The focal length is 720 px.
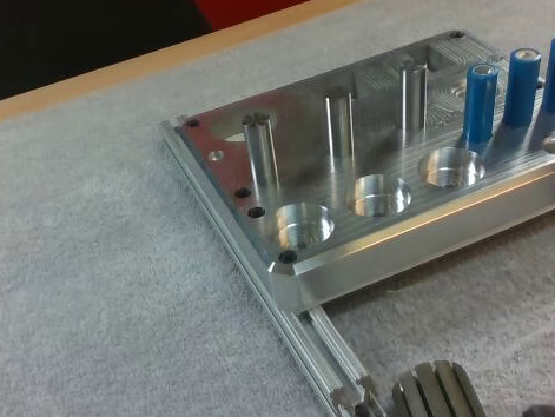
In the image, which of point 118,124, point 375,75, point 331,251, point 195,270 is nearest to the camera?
point 331,251

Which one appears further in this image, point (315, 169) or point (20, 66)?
point (20, 66)

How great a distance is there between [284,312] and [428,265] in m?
0.107

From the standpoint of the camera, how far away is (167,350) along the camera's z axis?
42.8 centimetres

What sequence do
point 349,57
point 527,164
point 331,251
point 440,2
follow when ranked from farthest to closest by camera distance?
point 440,2 → point 349,57 → point 527,164 → point 331,251

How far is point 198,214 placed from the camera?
1.728ft

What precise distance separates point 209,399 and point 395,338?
4.45 inches

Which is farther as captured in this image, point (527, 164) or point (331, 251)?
point (527, 164)

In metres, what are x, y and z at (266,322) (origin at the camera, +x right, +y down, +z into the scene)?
(-0.007, 0.070, 0.436)

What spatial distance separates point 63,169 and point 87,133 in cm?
5.1

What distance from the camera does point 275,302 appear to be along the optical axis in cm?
40.8

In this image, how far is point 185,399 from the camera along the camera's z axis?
39.9 centimetres

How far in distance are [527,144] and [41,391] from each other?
32.9 cm

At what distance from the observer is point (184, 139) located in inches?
19.97

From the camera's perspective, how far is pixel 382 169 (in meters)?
0.451

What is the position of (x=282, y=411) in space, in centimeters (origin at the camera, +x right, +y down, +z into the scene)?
(0.3, 11.0, 38.5)

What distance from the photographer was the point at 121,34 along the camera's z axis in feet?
3.434

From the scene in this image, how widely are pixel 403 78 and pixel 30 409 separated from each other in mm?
300

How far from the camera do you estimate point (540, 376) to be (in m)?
0.384

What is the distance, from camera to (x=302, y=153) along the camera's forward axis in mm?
472

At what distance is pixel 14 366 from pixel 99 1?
69.5 centimetres

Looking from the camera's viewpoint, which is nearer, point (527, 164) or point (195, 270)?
point (527, 164)

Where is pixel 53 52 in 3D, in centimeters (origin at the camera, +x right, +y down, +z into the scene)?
(-30.9, -21.5, 101.6)
